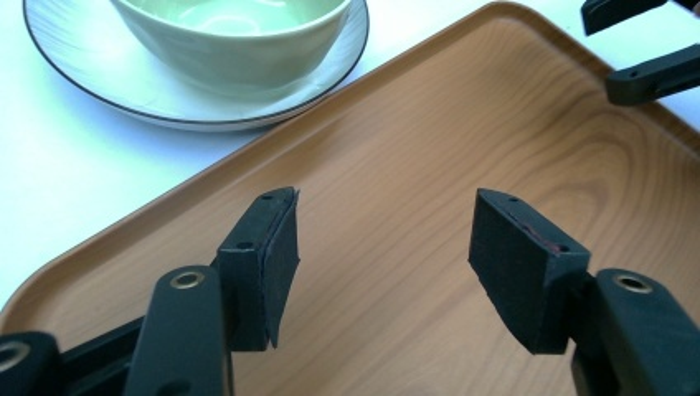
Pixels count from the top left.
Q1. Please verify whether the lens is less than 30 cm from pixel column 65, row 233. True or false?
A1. true

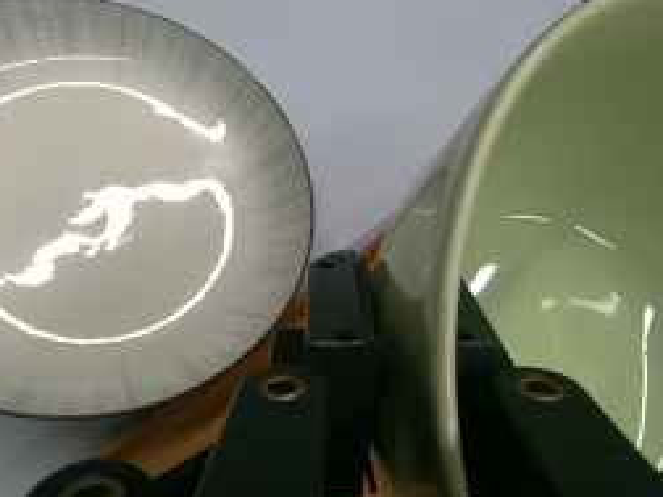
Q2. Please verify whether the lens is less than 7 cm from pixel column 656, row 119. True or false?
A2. false

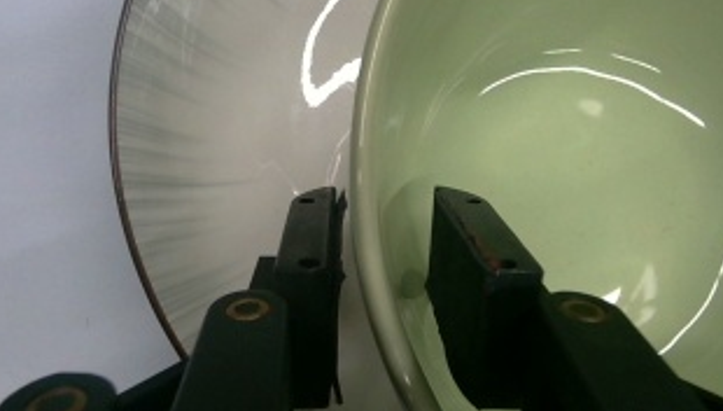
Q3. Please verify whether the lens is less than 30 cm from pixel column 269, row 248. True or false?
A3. true

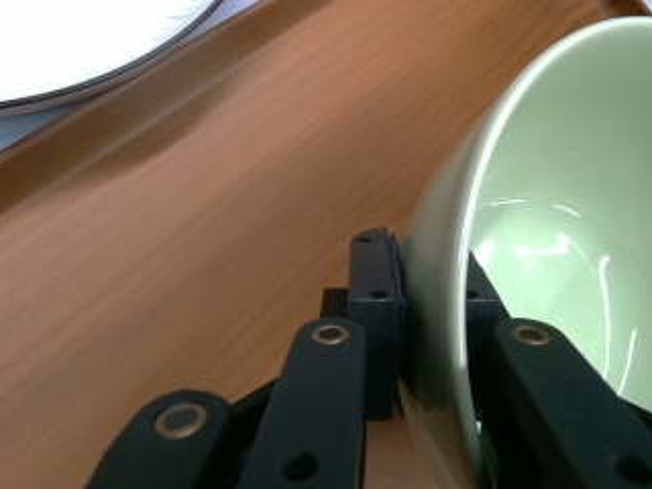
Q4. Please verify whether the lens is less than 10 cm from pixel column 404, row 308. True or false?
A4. true

